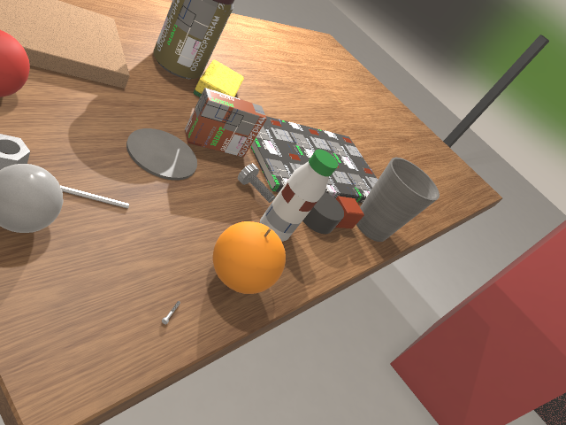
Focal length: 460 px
The straight-line distance between the cylinder seen at (325, 214) and the sponge seen at (219, 80) is 28 cm.
The straight-line distance between the bottle seen at (300, 194) and the book seen at (297, 147) is 22 cm.
The straight-line distance between point (334, 183) and point (401, 190) is 12 cm.
